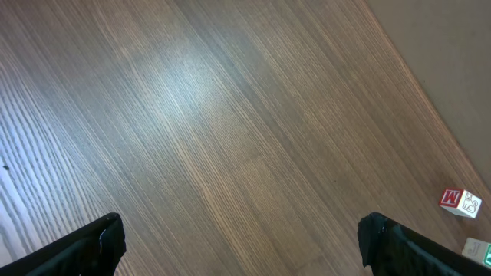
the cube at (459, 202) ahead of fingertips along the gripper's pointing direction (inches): 8.1
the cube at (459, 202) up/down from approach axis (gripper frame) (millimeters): down by 163
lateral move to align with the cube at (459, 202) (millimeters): right by 304
